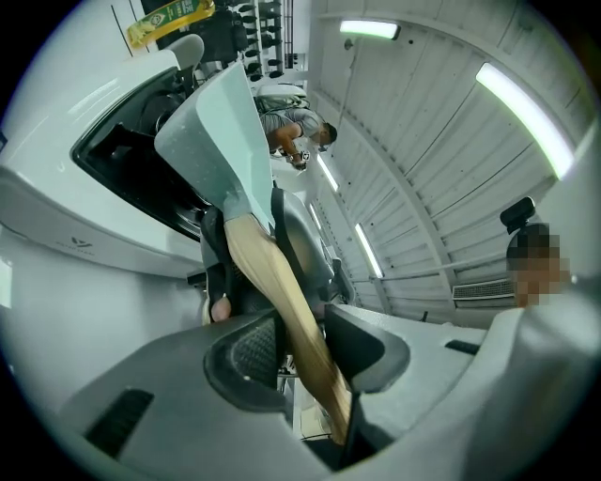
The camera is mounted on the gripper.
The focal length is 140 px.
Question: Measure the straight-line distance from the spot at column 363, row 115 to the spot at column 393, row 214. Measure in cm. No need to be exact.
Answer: approximately 184 centimeters

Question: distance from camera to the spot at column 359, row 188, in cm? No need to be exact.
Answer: approximately 292 centimeters

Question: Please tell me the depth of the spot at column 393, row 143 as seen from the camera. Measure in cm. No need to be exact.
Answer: approximately 164 centimeters

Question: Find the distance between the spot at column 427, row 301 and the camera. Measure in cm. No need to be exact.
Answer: approximately 184 centimeters

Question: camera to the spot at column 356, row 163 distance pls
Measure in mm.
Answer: approximately 2675 millimeters

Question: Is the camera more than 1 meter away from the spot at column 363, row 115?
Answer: yep

